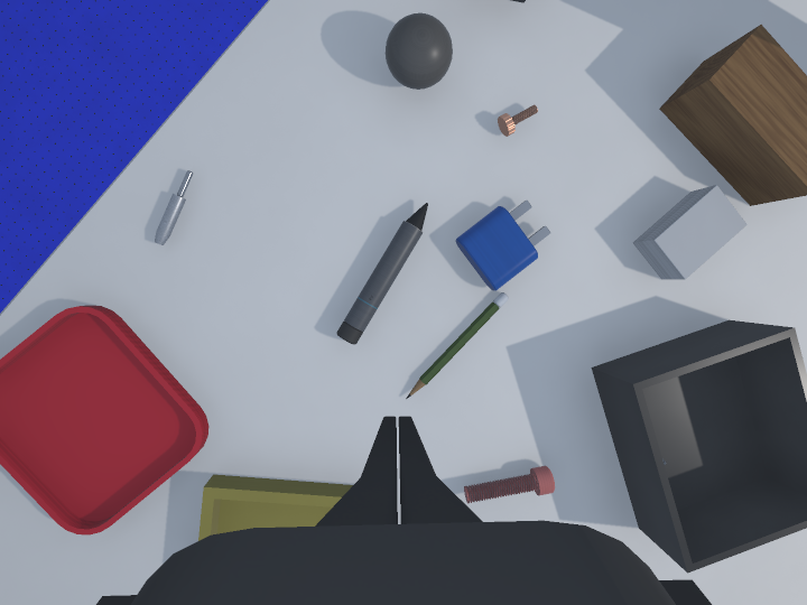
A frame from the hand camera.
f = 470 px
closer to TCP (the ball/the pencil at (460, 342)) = pencil
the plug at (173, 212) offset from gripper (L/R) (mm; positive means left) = 144
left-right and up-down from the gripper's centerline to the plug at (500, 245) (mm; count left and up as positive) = (-70, 39)
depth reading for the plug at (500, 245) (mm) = 314
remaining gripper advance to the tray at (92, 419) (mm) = 163
